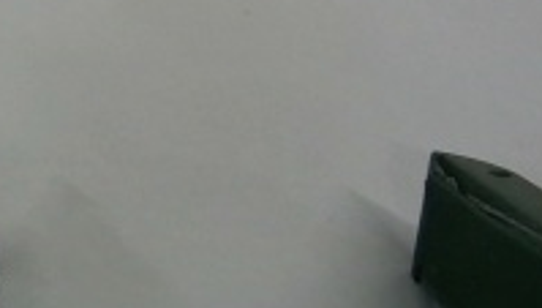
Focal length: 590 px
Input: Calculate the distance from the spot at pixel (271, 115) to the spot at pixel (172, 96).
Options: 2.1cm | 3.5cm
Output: 2.1cm
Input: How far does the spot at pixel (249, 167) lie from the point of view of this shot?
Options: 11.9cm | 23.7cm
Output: 11.9cm
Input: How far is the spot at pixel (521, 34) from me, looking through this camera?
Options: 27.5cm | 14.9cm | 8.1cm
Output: 14.9cm
